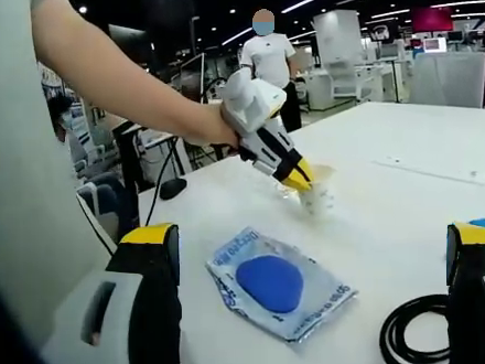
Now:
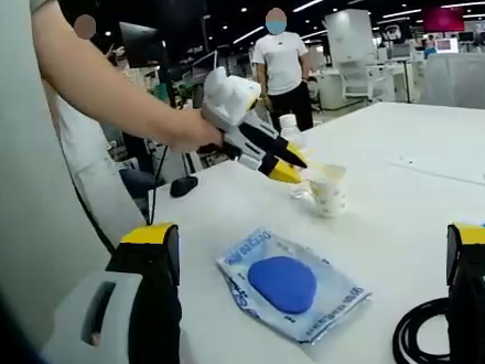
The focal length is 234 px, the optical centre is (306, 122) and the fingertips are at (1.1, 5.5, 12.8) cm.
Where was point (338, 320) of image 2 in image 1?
[325, 318]
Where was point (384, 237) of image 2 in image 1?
[370, 236]
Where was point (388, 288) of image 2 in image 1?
[376, 286]
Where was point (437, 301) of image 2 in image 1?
[425, 298]
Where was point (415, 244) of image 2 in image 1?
[404, 241]
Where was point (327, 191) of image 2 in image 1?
[314, 191]
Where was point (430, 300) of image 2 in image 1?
[418, 297]
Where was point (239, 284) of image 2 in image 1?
[228, 284]
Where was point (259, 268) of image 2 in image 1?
[247, 268]
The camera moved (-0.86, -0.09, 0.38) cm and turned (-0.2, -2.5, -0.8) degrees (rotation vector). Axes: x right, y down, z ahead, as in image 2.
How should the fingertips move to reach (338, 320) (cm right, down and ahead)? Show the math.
Same point in image 1: (325, 318)
Lens distortion: too large to triangulate
Depth ≈ 20.1 cm
Right of the camera ≈ 3.8 cm
Down from the camera ≈ 23.4 cm
From the fingertips = (right, down, depth) - fingertips = (3.8, 23.4, 20.1) - (1.1, 5.5, 12.8) = (2.7, 17.9, 7.3) cm
Between the fingers? no
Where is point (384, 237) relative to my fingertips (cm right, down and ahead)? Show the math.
Same point in image 1: (370, 236)
Lens distortion: too large to triangulate
Depth ≈ 32.7 cm
Right of the camera ≈ 12.4 cm
Down from the camera ≈ 18.4 cm
From the fingertips = (right, down, depth) - fingertips = (12.4, 18.4, 32.7) - (1.1, 5.5, 12.8) = (11.3, 12.9, 19.9) cm
Between the fingers? no
